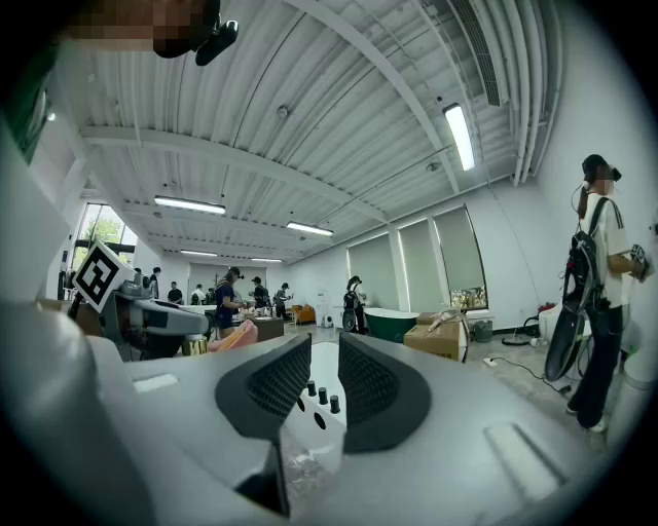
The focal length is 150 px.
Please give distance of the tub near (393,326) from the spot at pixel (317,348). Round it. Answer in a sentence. The actual distance between the tub near (393,326) and the spot at pixel (317,348) is close to 186 cm.
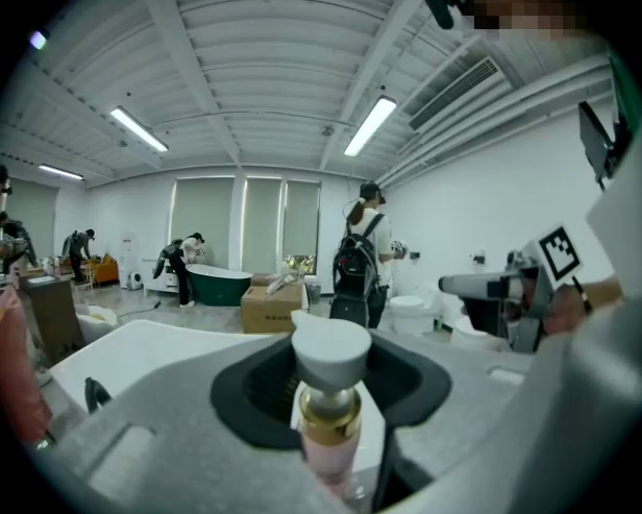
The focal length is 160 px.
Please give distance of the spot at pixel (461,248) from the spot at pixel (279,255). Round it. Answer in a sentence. The actual distance between the spot at pixel (461,248) and the spot at pixel (279,255) is close to 316 cm.
